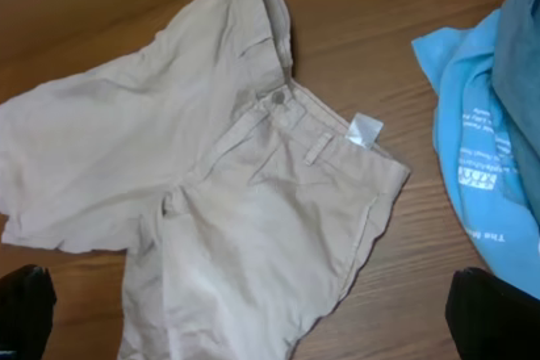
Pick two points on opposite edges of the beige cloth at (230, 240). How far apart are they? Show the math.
Real span ≈ 47.6 cm
Edges: (106, 64), (299, 338)
Apparent span = √((299 − 106)² + (338 − 64)²) = 335 px
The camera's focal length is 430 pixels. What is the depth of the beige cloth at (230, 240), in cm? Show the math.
Distance = focal length × real span / apparent span = 430 × 47.6 / 335 = 61.1 cm
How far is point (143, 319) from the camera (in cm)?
54.6
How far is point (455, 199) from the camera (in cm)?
46.7
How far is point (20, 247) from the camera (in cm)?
63.1
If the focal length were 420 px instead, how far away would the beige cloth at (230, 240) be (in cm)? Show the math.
Distance = focal length × real span / apparent span = 420 × 47.6 / 335 = 59.7 cm
